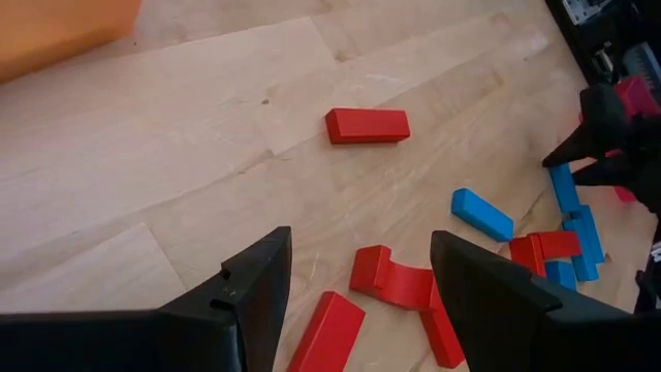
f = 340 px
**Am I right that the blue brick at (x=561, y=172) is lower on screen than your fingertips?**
No.

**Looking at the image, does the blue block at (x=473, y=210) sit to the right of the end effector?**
yes

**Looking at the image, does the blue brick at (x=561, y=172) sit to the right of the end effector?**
yes

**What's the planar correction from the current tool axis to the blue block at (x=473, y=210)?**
Go 12.3 centimetres right and 7.2 centimetres down.

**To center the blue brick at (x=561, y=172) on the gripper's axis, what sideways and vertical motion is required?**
It's 28.9 centimetres right and 7.2 centimetres down.

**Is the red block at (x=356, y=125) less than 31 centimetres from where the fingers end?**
yes

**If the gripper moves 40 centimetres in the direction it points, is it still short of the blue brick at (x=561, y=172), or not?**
no

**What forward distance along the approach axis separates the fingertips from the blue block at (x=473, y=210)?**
19.6 centimetres from the fingertips.

